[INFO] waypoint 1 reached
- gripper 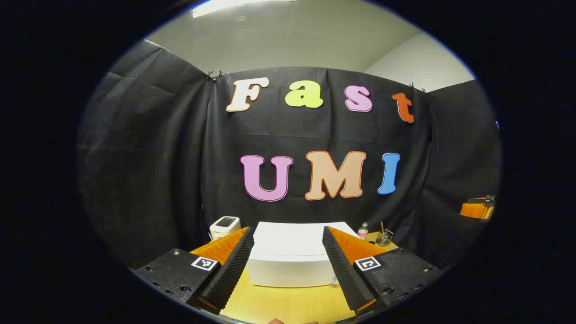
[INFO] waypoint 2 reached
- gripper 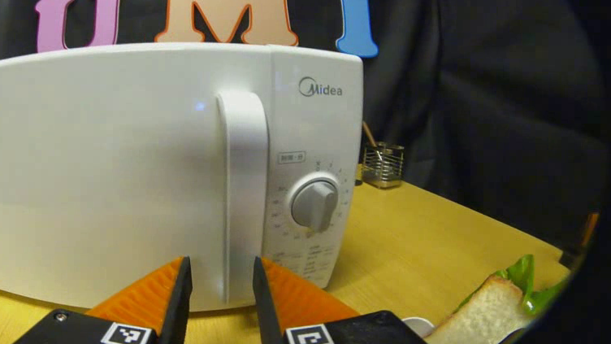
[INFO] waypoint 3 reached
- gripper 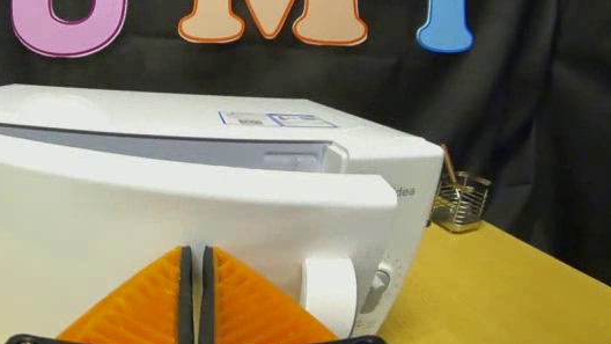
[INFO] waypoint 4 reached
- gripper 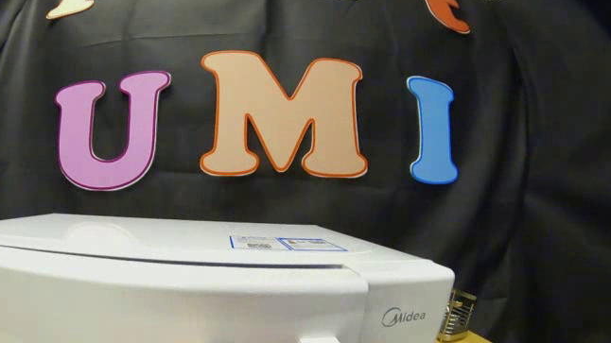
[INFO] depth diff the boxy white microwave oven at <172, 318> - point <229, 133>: -46.4 cm
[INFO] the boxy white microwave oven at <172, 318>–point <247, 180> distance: 47.5 cm
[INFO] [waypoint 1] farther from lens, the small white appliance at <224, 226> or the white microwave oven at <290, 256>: the small white appliance
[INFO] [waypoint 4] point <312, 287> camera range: 13.3 cm
